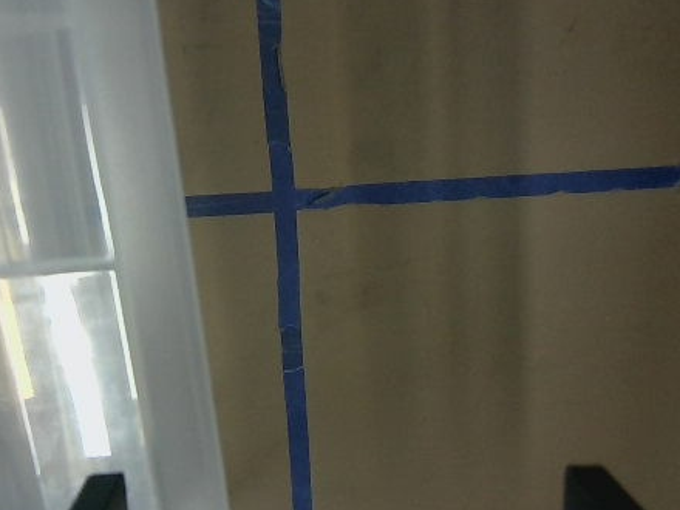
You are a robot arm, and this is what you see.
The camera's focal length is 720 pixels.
Please tell me the depth of point (387,356) as seen from the camera. Reply in plain English. The camera is 13.7 inches from point (387,356).
If you measured straight from point (368,418) to point (305,504) with a ruler, what would you get? Reply in plain English. Best guess: 2.3 inches.
distance point (387,356) and point (305,453)
Reply in plain English. Somewhere around 2.6 inches.
what depth is point (305,504) at
Reply in plain English. Maybe 14.7 inches.
What's the distance from my viewpoint to point (169,36)? Reply in plain English. It's 11.5 inches away.
